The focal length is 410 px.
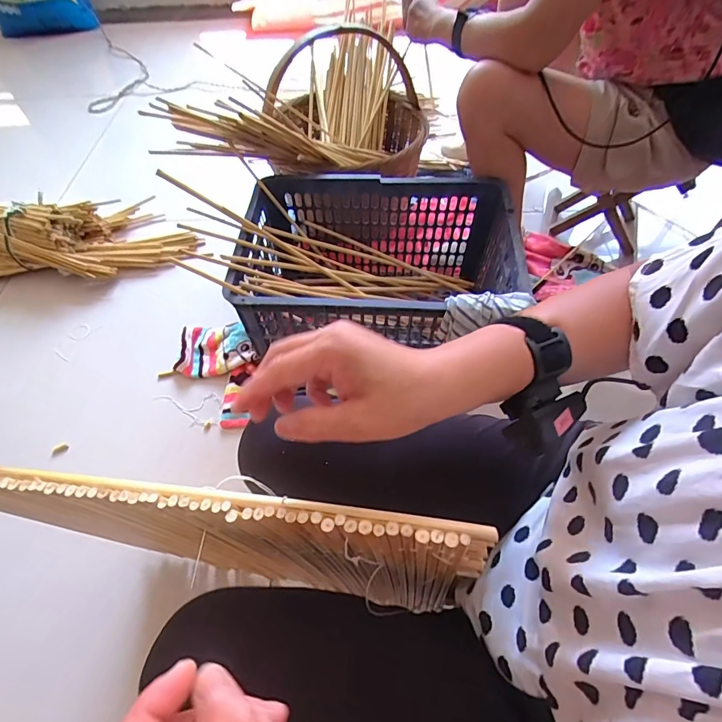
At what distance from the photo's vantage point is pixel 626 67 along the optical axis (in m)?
0.698

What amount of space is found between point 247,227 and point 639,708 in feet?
2.399

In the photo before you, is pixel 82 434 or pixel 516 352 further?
pixel 82 434

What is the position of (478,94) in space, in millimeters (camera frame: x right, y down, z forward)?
(188, -427, 664)

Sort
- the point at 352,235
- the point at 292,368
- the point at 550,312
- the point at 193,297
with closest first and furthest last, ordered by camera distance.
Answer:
the point at 292,368
the point at 550,312
the point at 352,235
the point at 193,297

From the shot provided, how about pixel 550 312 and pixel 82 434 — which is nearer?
pixel 550 312

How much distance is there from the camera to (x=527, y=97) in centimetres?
64.1

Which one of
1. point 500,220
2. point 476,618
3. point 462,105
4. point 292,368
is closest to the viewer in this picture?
point 292,368

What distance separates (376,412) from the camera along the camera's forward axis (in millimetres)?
242

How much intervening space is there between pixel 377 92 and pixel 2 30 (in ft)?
6.272

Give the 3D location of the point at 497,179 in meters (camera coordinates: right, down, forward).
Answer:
(0.256, -0.340, 0.775)

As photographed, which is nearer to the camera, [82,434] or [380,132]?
[82,434]

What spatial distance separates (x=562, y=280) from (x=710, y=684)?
92.5 centimetres

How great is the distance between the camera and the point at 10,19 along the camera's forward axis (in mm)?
1724

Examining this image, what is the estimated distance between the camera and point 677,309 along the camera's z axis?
0.277m

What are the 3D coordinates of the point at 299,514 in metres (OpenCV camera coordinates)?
(-0.040, 0.099, 0.266)

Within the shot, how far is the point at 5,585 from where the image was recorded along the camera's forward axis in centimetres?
75.5

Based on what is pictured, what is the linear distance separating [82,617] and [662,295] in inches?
41.26

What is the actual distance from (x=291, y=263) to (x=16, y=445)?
656mm

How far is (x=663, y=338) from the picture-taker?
28.5 centimetres

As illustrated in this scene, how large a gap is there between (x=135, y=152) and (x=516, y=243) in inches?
67.48

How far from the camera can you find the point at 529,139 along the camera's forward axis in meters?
0.709

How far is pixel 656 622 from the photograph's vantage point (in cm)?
21.2
